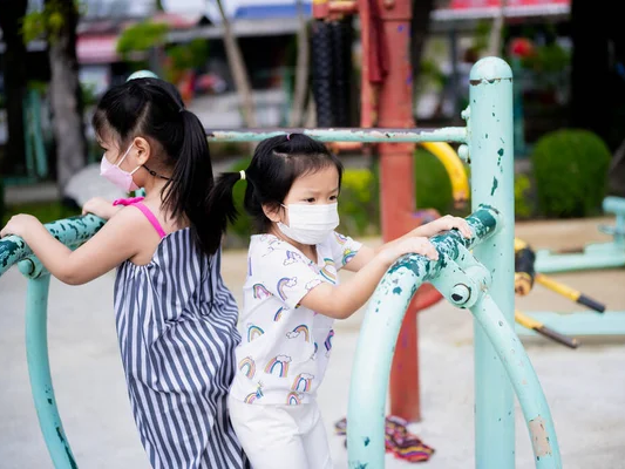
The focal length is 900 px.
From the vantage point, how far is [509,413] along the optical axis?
1863 mm

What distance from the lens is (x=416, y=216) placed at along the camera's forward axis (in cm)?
290

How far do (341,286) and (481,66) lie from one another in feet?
1.85

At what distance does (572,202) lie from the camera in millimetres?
7104

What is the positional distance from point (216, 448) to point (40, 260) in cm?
50

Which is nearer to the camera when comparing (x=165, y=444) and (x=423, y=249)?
(x=423, y=249)

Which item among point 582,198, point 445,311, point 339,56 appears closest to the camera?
point 339,56

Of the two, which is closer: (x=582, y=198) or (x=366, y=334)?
(x=366, y=334)

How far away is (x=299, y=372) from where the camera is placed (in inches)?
67.5

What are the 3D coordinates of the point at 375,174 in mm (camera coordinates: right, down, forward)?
(495, -472, 7036)

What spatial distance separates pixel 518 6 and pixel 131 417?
13580mm

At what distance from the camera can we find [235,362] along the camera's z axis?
1787 millimetres

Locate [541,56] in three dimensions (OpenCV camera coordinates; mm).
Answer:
(3485, -2708, 13672)

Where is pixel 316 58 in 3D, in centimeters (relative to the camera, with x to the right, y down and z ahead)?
(1, -58, 294)

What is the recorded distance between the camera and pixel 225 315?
185 centimetres

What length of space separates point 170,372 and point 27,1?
811 centimetres

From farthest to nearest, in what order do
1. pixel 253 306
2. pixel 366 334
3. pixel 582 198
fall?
pixel 582 198 → pixel 253 306 → pixel 366 334

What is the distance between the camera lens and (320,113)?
9.63 feet

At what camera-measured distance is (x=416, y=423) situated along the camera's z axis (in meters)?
3.04

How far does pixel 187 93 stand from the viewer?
14.7 m

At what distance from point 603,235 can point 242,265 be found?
2.63 meters

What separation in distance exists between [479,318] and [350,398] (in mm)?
403

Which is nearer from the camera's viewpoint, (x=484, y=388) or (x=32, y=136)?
(x=484, y=388)
